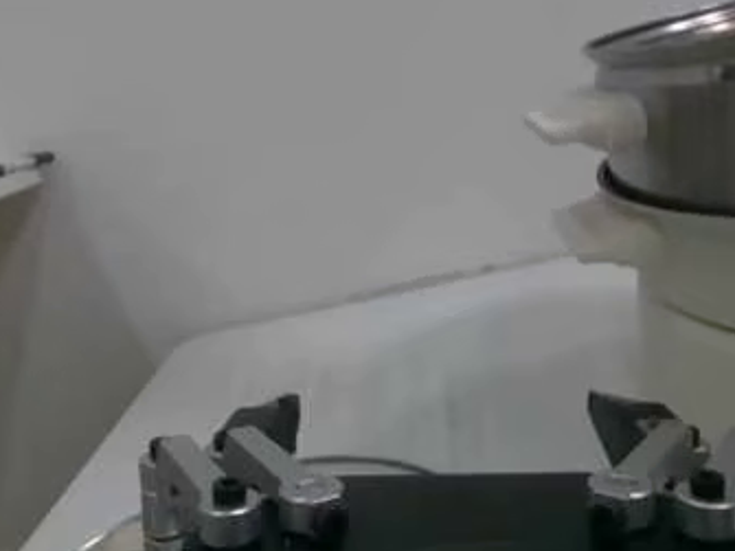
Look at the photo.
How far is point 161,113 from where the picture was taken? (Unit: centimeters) Around 72.3 centimeters.
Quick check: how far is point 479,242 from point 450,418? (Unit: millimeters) Best guess: 285 millimeters.
